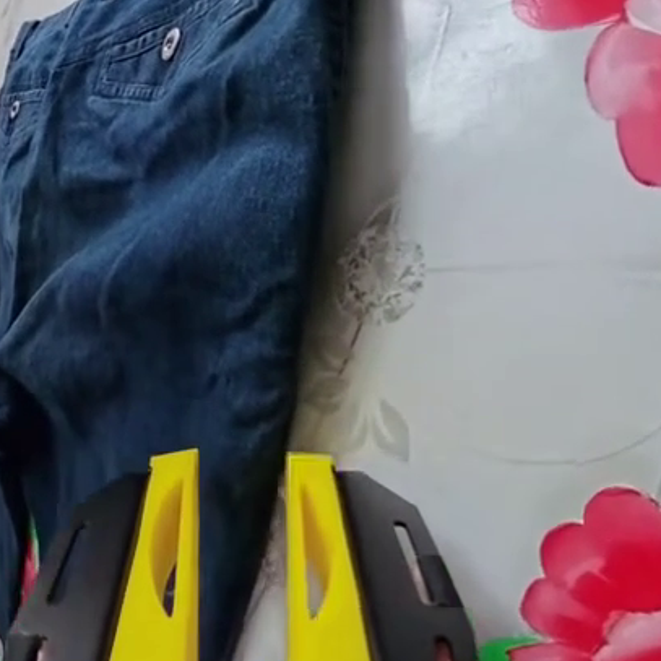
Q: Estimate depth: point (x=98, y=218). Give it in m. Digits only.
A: 0.309
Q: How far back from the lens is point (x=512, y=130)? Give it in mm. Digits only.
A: 170
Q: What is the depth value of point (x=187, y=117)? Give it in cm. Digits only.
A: 23.3
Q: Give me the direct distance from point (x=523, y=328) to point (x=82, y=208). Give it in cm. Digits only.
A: 31.2
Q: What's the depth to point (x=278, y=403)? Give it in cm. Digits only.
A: 19.2
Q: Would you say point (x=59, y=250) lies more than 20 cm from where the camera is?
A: yes
